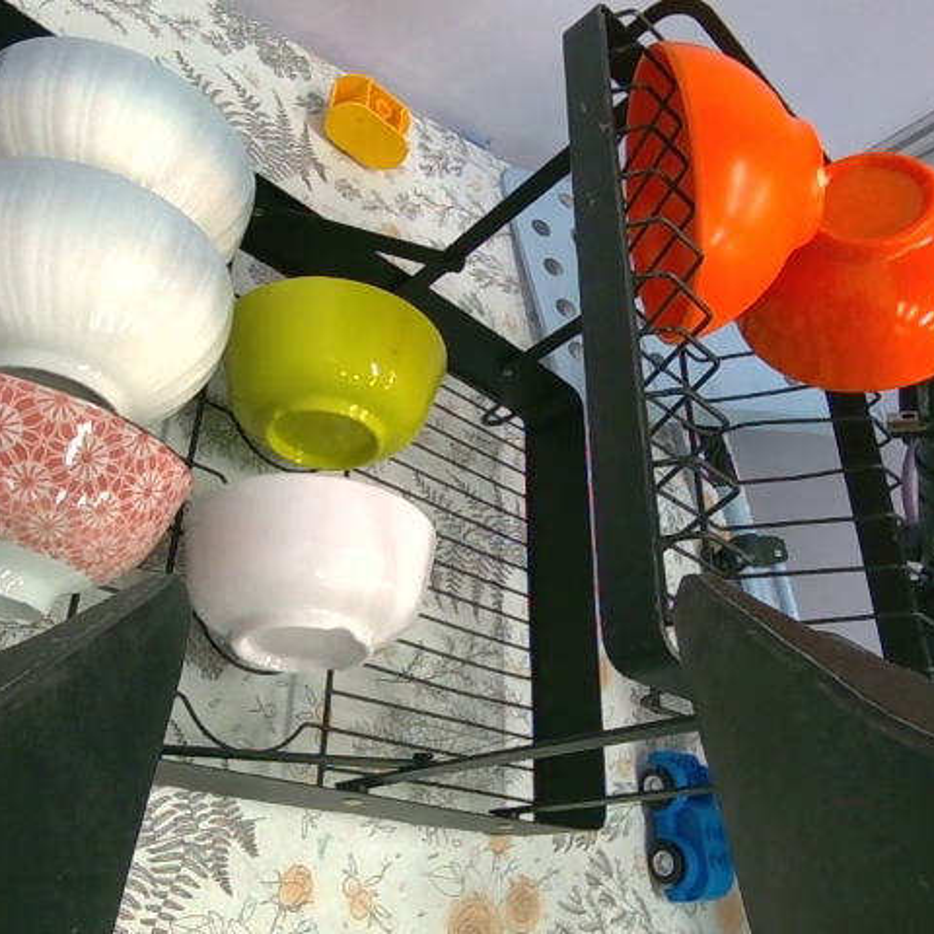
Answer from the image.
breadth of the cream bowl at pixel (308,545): 10.0 cm.
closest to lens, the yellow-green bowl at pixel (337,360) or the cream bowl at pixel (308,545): The cream bowl.
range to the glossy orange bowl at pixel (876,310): 33.9 cm.
